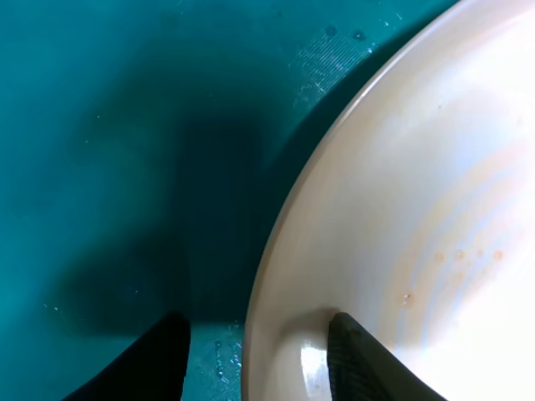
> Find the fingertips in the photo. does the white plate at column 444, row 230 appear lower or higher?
Higher
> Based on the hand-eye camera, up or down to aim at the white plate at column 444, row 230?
Up
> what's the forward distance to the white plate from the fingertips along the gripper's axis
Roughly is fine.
11 mm
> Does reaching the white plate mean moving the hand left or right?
Right
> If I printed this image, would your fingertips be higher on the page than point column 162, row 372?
Yes
